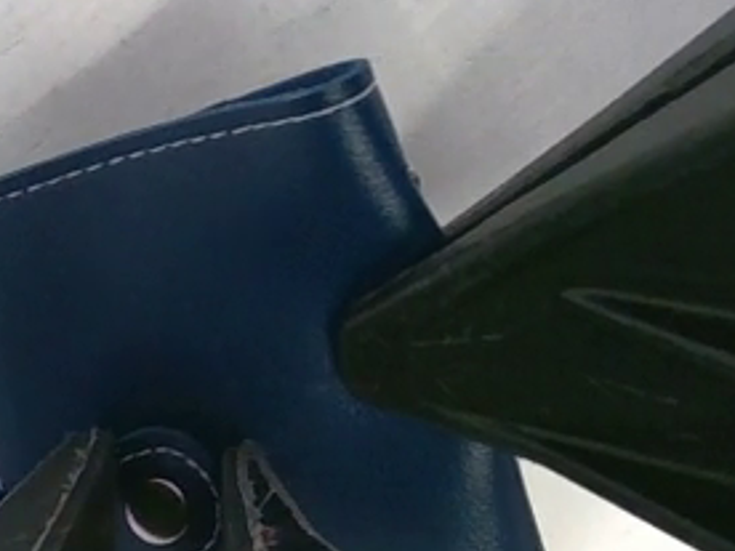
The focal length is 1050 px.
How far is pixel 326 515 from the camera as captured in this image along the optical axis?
0.485 ft

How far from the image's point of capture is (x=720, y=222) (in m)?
0.105

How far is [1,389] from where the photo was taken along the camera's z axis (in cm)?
13.8

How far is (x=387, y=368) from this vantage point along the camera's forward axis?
0.442 ft

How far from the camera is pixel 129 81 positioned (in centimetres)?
15.5

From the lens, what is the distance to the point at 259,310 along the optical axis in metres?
0.138

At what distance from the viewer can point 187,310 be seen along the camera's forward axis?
0.453 feet

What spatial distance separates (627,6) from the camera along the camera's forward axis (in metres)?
0.193

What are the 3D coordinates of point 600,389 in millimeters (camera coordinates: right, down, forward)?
(25, 13, 121)

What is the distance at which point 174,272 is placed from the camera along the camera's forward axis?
13.7 centimetres

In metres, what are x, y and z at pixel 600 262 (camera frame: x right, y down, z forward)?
(0.024, -0.001, 0.113)

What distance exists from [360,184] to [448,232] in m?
0.013

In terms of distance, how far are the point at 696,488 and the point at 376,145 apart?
5.3 centimetres

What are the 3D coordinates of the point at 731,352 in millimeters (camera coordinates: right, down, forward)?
(36, 8, 110)

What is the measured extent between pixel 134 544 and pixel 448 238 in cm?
6.2

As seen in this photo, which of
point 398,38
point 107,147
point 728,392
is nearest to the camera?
point 728,392

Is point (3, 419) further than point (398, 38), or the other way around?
point (398, 38)

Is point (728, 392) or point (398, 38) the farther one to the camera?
point (398, 38)

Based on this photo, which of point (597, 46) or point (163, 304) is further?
point (597, 46)

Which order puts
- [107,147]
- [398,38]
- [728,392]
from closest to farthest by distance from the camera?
[728,392], [107,147], [398,38]

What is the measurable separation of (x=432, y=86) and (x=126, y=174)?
0.064m
